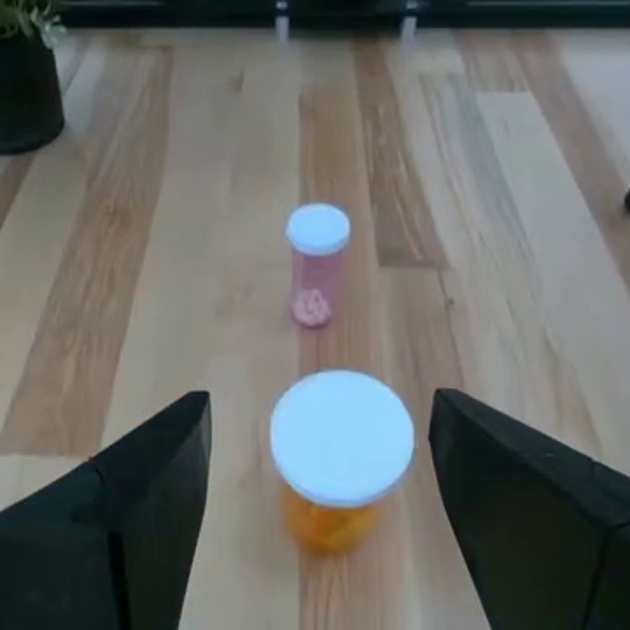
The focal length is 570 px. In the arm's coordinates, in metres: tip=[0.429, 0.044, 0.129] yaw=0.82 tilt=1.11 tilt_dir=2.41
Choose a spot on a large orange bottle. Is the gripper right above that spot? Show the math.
Large orange bottle: at (342, 459)
Going straight down, the gripper lands at: (308, 618)
Gap right in the picture ~ 0.010 m
Gap up in the picture ~ 0.026 m
Picture right, in the arm's axes = (cos(yaw), sin(yaw)) = (cos(0.82), sin(0.82)) = (0.682, 0.731)
Picture up, in the arm's axes = (-sin(yaw), cos(yaw)) = (-0.731, 0.682)
Move = gap right * picture right + gap up * picture up = 0.010 * (0.682, 0.731) + 0.026 * (-0.731, 0.682) = (-0.012, 0.025) m
Goal = tip + move = (0.429, 0.044) + (-0.012, 0.025) = (0.417, 0.069) m
Length of the move = sqrt((-0.012)**2 + 0.025**2) = 0.028 m
Lined up (within 0.02 m)? 0.028 >= 0.02, so no
